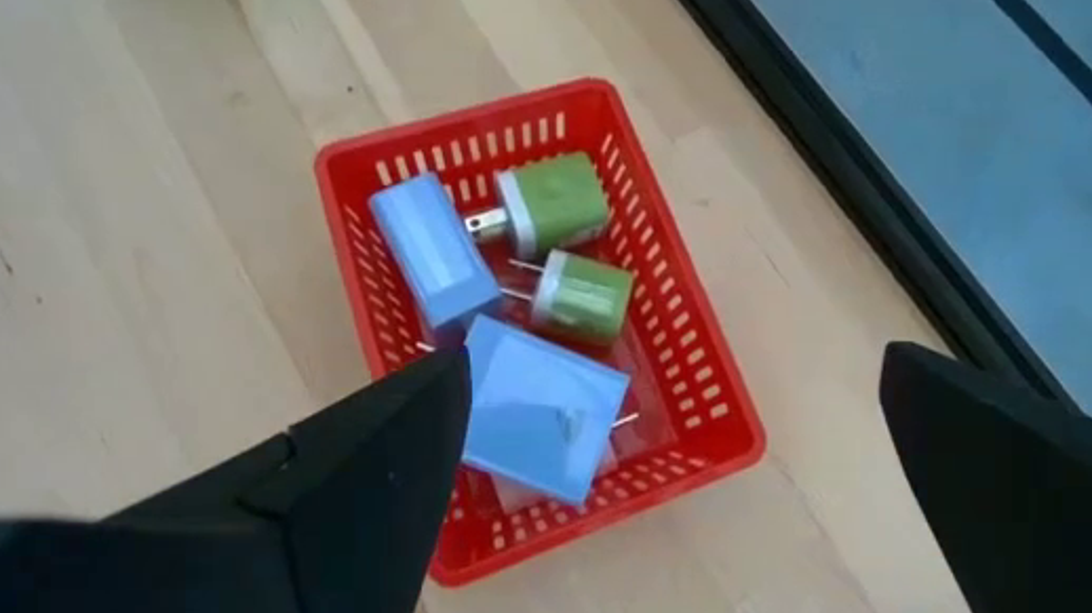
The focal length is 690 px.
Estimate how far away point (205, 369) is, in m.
0.26
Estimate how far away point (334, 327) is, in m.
0.28
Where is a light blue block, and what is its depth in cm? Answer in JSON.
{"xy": [443, 268], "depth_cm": 24.1}
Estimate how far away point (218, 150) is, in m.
0.29
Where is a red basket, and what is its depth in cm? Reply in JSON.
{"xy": [692, 441], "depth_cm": 26.5}
